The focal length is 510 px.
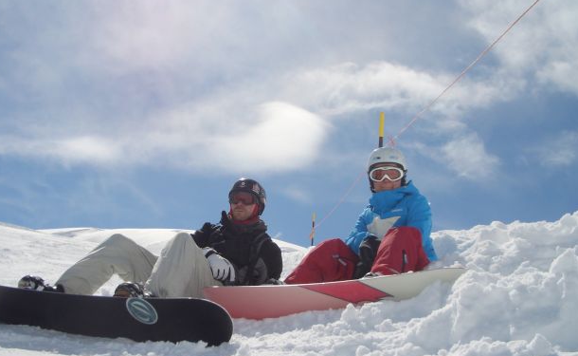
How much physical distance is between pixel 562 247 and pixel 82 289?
12.0 feet

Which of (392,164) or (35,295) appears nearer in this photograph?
(35,295)

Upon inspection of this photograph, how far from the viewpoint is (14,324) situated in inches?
127

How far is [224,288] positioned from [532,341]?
89.5 inches

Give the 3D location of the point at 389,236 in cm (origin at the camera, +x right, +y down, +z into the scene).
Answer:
(82, 48, 417)

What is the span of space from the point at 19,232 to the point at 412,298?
11.9 metres

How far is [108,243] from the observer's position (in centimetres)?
400

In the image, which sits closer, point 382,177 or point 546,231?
point 546,231

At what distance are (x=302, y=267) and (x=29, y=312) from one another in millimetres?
2437

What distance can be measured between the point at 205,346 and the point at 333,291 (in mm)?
1225

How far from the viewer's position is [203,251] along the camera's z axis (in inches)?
164

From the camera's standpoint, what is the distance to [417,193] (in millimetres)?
5016

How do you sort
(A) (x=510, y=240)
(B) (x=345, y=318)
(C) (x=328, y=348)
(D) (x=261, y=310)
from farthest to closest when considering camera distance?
(A) (x=510, y=240) > (D) (x=261, y=310) > (B) (x=345, y=318) > (C) (x=328, y=348)

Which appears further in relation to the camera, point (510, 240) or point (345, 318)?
point (510, 240)

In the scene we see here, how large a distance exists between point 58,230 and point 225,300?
21058mm

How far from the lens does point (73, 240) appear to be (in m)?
13.3

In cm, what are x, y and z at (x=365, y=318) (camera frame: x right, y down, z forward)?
(48, 89, 324)

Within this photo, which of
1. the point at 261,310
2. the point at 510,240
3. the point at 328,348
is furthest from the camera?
the point at 510,240

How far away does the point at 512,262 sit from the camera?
4107 millimetres

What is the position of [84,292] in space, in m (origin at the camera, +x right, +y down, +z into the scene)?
(-1.46, 0.82, 3.58)

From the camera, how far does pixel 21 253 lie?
8.94m

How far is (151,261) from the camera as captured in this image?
168 inches

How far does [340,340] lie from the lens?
9.44 ft
